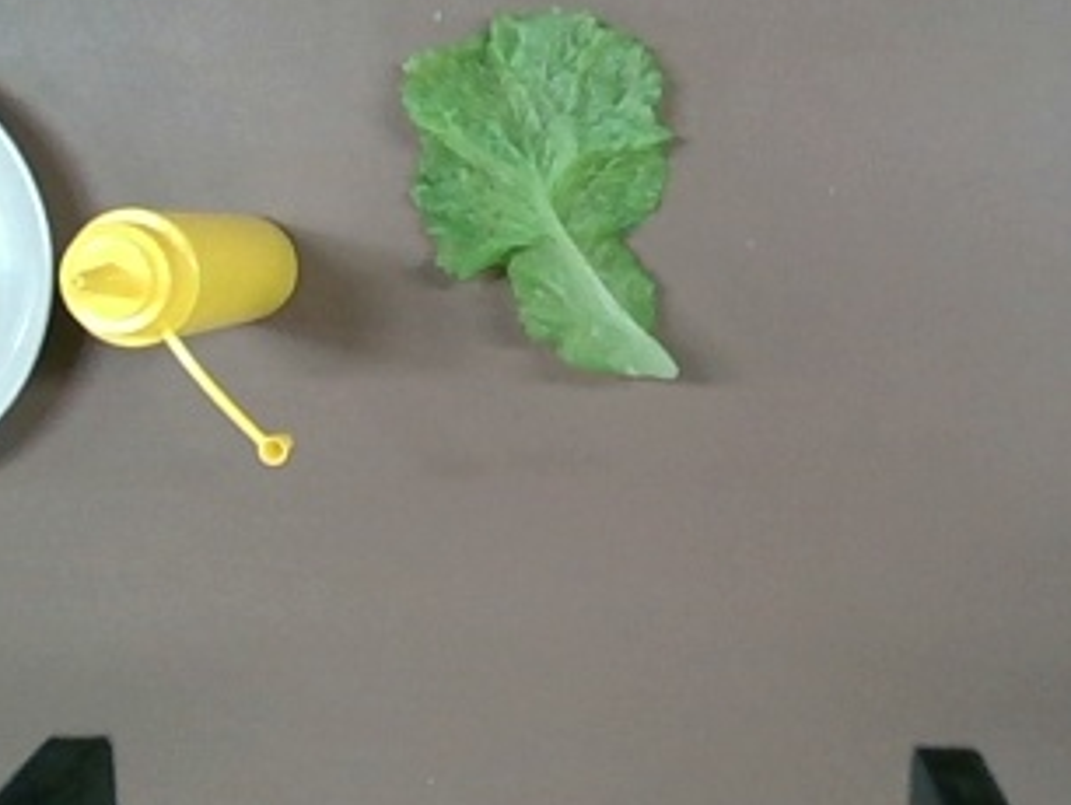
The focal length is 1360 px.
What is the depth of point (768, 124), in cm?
59.2
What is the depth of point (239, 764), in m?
0.618
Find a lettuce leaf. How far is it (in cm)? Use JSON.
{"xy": [540, 124], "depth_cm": 57.7}
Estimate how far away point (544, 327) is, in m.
0.578
